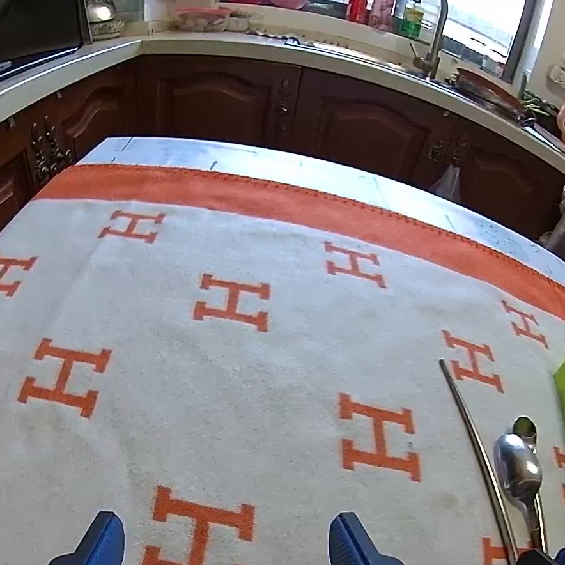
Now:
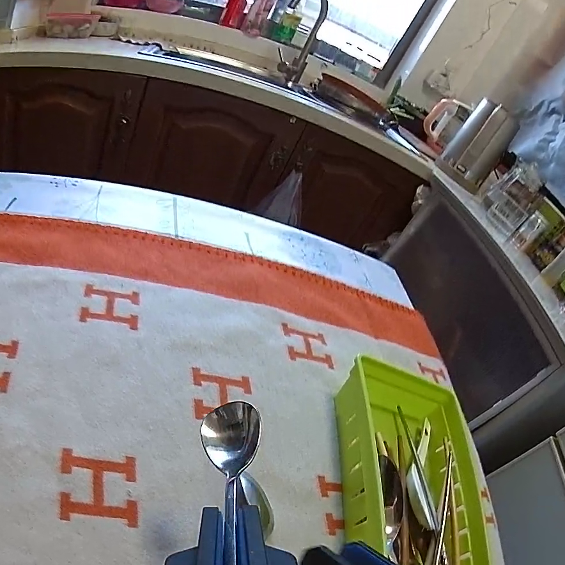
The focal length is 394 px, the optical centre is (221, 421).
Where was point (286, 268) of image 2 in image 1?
[490, 251]
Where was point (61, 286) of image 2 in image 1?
[300, 240]
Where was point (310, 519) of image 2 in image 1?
[552, 487]
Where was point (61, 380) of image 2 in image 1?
[325, 326]
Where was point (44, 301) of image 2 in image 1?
[286, 251]
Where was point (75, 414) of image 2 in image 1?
[346, 360]
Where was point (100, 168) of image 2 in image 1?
hidden
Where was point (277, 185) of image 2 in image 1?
[437, 178]
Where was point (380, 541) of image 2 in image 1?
out of view
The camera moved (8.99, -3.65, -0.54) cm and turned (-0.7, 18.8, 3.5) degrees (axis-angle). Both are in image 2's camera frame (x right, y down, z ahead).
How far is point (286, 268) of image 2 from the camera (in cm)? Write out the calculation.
In image 1: (490, 251)
Lens distortion: too large to triangulate
Depth ≈ 40.1 cm
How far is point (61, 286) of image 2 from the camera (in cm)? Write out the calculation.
In image 1: (300, 240)
Lens distortion: too large to triangulate
Depth ≈ 29.0 cm
